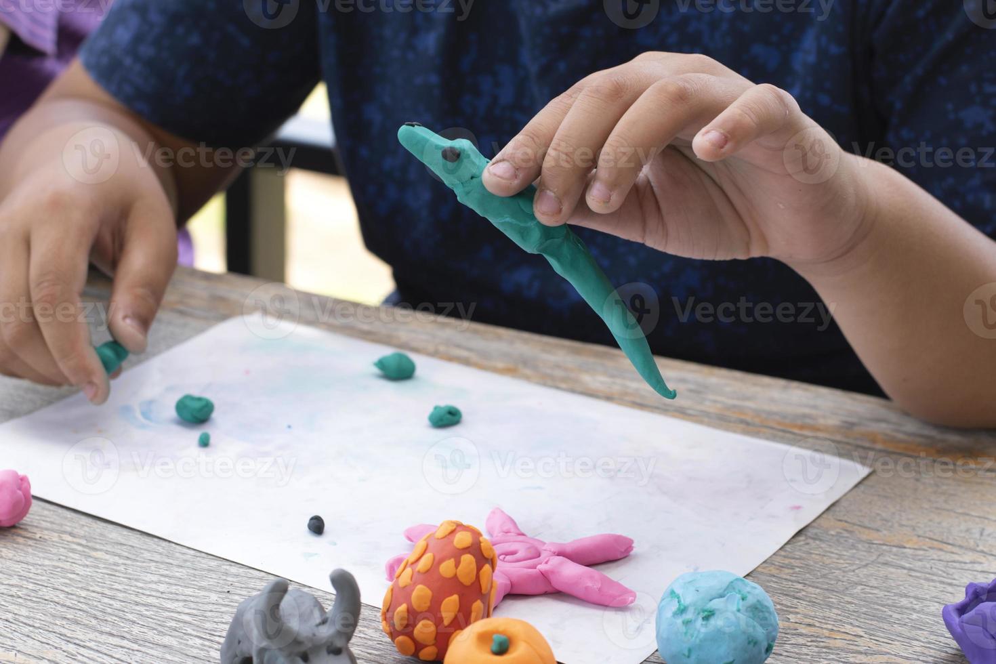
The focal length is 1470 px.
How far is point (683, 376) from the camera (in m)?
0.672
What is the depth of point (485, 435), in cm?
61.1
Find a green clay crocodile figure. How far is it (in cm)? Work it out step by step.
Pixel: (535, 240)
Edges: (407, 122), (676, 393)
Size in pixels = √((676 - 407)² + (393 - 122)²) = 382 px
Actual size ≈ 14.2 cm
Depth = focal length × actual size / size in pixels = 1470 × 14.2 / 382 = 54.6 cm
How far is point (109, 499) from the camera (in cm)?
55.4
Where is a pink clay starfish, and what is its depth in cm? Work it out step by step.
Pixel: (546, 564)
Edges: (404, 536), (635, 593)
Size in pixels = √((635 - 404)² + (593 - 536)²) = 238 px
Actual size ≈ 8.2 cm
Depth = focal length × actual size / size in pixels = 1470 × 8.2 / 238 = 50.6 cm
